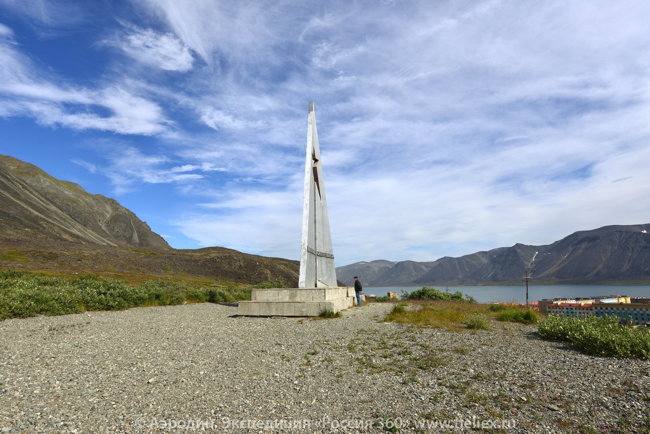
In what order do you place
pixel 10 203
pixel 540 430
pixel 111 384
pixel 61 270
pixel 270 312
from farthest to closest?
pixel 10 203
pixel 61 270
pixel 270 312
pixel 111 384
pixel 540 430

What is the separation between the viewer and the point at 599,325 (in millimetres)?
9203

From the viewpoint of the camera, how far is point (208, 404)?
17.5ft

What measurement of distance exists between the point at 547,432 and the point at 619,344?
491cm

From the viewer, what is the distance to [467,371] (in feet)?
21.6

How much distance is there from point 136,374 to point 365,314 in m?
11.5

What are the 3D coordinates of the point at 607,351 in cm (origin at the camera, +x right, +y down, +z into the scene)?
(633, 300, 734)

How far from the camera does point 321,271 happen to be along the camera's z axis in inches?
771

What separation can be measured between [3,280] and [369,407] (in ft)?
68.0

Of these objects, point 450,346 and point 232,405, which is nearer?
point 232,405

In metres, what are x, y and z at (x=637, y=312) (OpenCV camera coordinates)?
(12.61, 3.86, 13.24)

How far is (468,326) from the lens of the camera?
11766 mm

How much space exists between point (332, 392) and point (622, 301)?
28825mm

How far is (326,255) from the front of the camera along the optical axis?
68.3 ft

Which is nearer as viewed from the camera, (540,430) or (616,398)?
(540,430)

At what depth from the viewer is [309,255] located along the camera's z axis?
18.4 metres

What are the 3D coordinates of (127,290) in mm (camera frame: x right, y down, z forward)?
(-10959, 4093, 18188)

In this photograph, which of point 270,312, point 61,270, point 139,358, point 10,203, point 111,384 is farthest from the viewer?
point 10,203

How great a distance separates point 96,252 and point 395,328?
1789 inches

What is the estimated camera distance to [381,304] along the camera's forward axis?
76.3 feet

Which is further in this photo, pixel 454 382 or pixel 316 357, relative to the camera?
pixel 316 357

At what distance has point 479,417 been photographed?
465cm

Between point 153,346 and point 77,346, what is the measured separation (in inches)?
77.8
